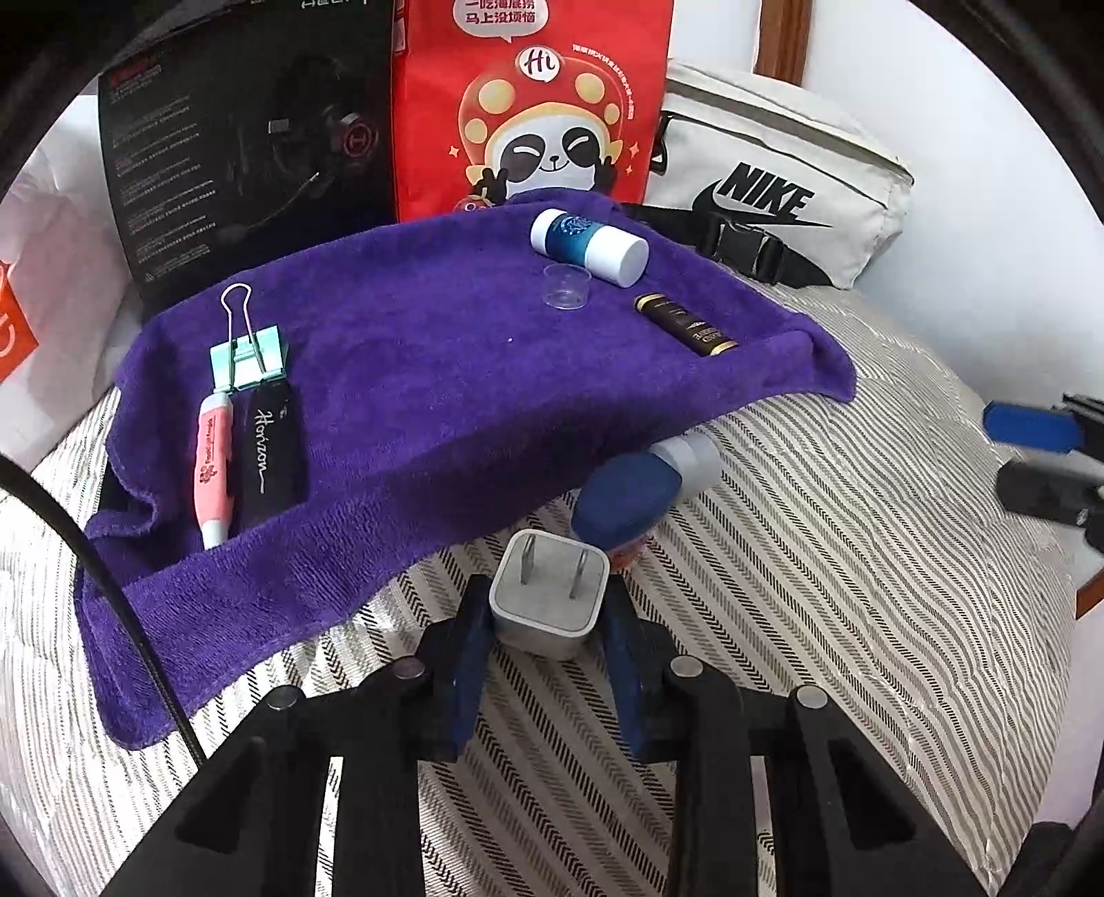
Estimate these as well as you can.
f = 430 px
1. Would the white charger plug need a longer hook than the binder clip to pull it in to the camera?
No
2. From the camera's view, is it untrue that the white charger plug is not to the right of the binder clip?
Yes
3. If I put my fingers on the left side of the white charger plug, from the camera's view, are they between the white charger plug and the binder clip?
Yes
